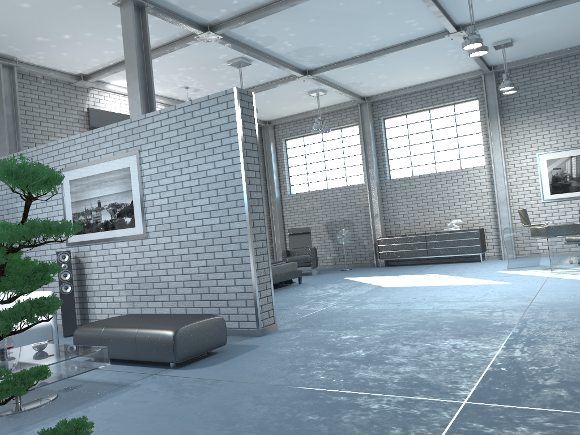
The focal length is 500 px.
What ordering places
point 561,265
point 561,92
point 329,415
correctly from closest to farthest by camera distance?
point 329,415 → point 561,265 → point 561,92

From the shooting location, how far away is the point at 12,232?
5.06 feet

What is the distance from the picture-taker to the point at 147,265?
5.77m

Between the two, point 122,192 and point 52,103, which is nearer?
point 122,192

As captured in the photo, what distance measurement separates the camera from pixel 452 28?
25.4ft

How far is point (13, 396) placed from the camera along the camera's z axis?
1.45 metres

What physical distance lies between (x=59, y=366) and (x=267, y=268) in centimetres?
216

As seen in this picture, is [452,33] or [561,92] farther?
[561,92]

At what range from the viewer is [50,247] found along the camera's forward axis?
6.72 m

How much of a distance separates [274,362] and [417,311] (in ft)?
7.11

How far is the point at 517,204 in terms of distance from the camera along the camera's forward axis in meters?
10.4

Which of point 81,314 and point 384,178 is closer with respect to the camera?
point 81,314

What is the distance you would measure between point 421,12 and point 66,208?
566 centimetres

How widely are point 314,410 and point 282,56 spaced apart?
6.94 meters

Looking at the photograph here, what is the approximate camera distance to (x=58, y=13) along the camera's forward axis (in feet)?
20.6

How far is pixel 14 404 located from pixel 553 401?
3368mm

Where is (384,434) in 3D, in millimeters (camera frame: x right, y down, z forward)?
(444, 1024, 2367)

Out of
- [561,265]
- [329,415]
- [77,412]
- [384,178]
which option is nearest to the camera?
[329,415]

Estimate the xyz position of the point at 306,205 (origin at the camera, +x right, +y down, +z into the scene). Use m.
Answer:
(0.42, -0.32, 13.04)

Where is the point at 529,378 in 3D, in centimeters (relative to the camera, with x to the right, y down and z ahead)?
(141, 95, 296)

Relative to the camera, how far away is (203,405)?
305cm

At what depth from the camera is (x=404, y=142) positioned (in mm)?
11833

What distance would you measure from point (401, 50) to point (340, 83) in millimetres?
2169
